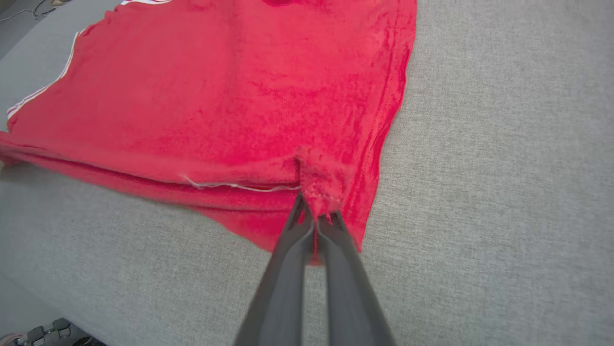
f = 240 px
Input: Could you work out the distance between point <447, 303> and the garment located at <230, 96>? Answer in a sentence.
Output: The vector from point <447, 303> to the garment located at <230, 96> has a length of 0.216 m.
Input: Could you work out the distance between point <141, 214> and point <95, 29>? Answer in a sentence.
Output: The vector from point <141, 214> to point <95, 29> has a length of 0.306 m.
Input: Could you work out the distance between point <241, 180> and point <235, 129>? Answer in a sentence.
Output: The vector from point <241, 180> to point <235, 129> has a length of 0.052 m.
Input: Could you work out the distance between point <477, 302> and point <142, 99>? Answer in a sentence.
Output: The vector from point <477, 302> to point <142, 99> has a length of 0.314 m.
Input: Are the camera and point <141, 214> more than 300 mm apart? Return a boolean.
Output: False
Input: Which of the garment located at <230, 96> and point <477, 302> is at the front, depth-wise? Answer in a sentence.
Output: Measured from the camera, the closer of the garment located at <230, 96> and point <477, 302> is point <477, 302>.
